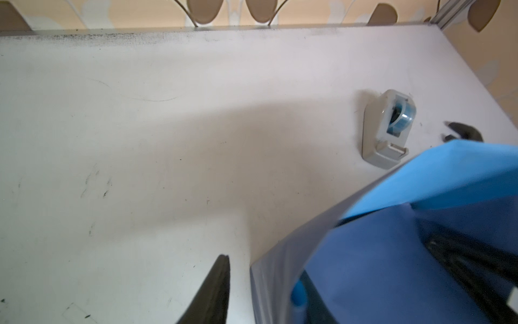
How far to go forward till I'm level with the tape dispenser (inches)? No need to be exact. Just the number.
9
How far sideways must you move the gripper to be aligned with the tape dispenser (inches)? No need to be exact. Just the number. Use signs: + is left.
-8
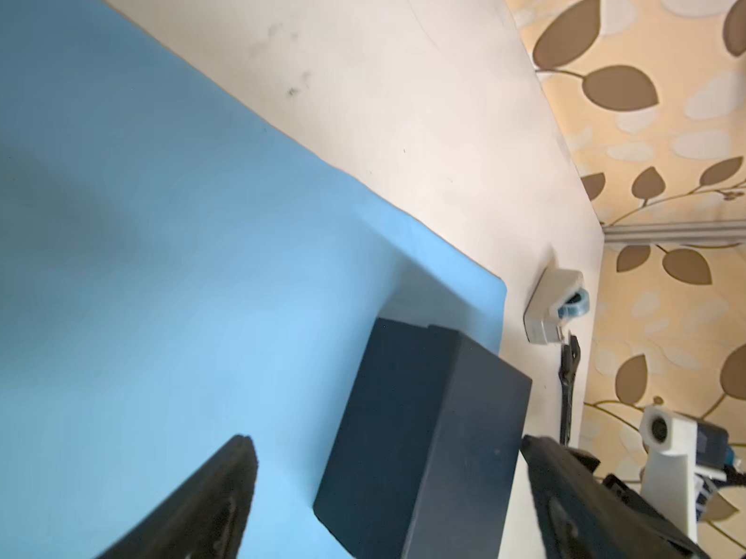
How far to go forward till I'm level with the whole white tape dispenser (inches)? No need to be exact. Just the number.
12
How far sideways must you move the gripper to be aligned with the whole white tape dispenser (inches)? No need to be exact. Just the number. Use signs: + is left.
-9
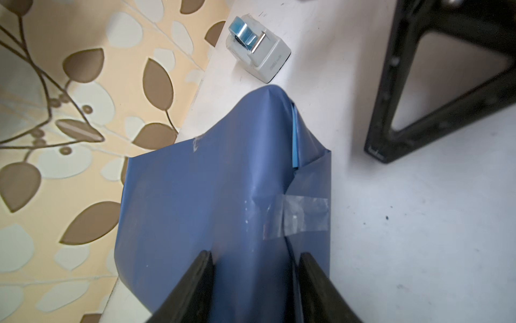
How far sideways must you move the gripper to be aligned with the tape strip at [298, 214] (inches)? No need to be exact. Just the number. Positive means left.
-1
